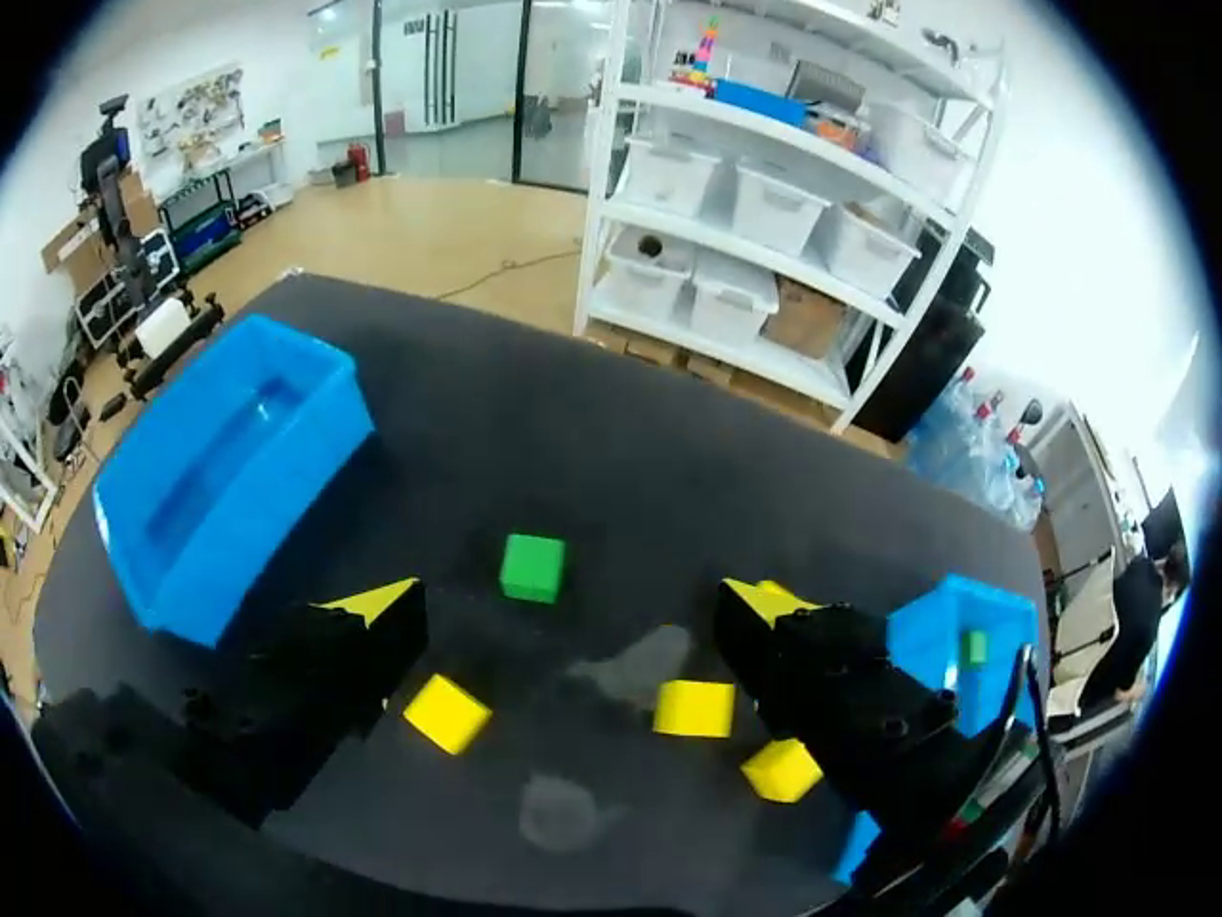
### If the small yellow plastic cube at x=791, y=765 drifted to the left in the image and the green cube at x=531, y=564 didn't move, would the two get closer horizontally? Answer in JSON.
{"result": "yes"}

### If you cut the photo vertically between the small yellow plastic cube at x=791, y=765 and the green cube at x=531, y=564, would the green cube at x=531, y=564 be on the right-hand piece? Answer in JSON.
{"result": "no"}

